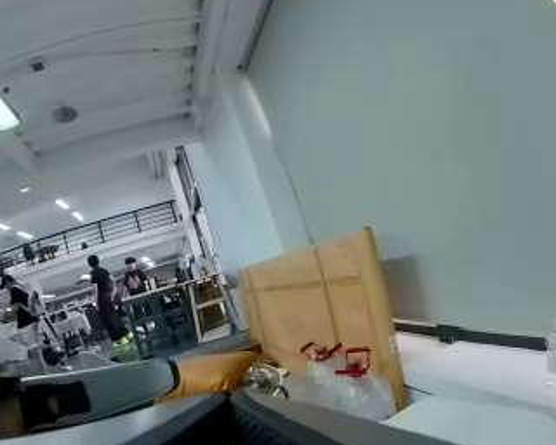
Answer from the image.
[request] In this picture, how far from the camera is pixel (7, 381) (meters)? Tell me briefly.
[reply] The camera depth at pixel (7, 381) is 0.10 m.
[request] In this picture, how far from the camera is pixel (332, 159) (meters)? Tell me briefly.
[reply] The camera depth at pixel (332, 159) is 1.60 m.
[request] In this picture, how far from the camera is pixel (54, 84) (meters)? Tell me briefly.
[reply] The camera depth at pixel (54, 84) is 1.67 m.
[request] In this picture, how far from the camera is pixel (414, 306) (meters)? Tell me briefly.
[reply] The camera depth at pixel (414, 306) is 1.26 m.
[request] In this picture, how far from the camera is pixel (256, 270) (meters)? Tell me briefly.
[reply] The camera depth at pixel (256, 270) is 2.42 m.
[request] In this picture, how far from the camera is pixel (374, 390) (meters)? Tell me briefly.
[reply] The camera depth at pixel (374, 390) is 0.89 m.
